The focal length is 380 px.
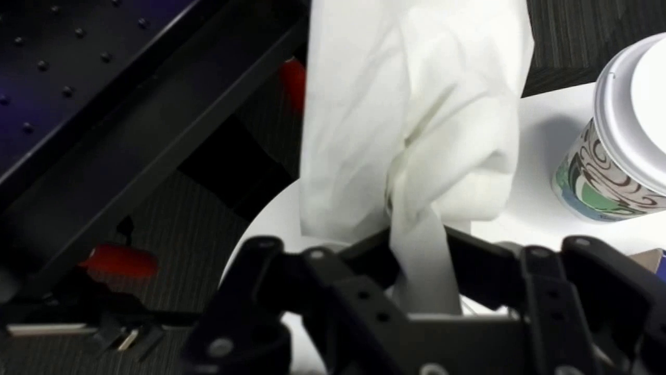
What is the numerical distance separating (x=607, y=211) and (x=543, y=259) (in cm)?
18.4

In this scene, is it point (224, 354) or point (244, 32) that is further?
point (244, 32)

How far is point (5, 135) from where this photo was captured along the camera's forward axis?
19.6 cm

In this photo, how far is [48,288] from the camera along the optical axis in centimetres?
19.3

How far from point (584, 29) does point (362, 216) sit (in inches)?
53.76

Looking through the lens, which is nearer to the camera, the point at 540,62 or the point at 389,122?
the point at 389,122

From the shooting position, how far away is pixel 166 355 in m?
1.089

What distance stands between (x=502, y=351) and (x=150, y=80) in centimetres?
21.3

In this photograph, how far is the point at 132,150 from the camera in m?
0.200

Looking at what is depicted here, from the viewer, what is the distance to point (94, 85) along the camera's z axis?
0.665 feet

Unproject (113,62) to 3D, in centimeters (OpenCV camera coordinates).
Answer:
(-11.9, -6.8, 20.6)

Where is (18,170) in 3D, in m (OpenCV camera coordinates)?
(-0.159, -0.010, 0.192)

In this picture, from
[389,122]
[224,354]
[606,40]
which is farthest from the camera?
[606,40]

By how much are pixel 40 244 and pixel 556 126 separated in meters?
0.364

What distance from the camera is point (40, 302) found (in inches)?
7.48

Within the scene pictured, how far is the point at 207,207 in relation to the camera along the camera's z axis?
1.216 m

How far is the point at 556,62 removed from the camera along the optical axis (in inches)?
45.15
